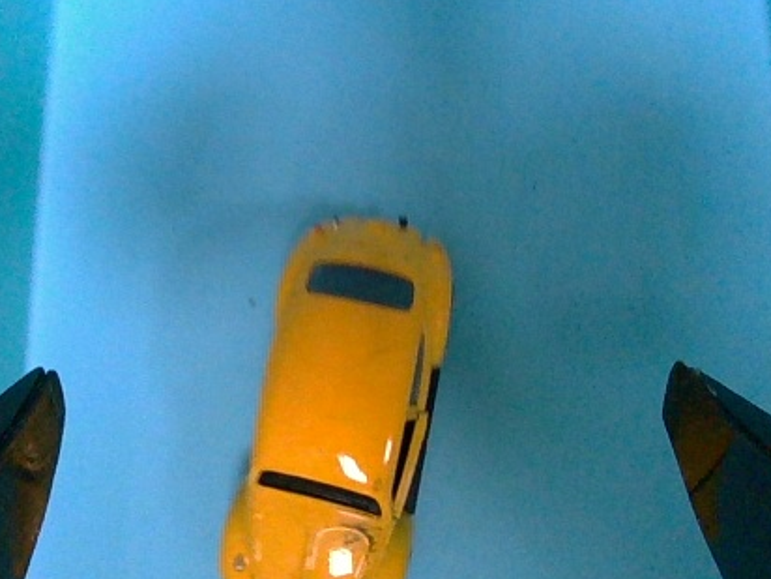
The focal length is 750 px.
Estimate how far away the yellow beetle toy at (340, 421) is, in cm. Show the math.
Actual size ≈ 4.1 cm
Edges: (259, 407), (427, 436)
Size in pixels = √((427 - 259)² + (436 - 407)²) = 170 px
Distance = focal length · actual size / size in pixels = 750 · 4.1 / 170 = 18.1 cm
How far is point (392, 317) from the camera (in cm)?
17.9
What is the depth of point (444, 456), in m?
0.206
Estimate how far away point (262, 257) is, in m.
0.224
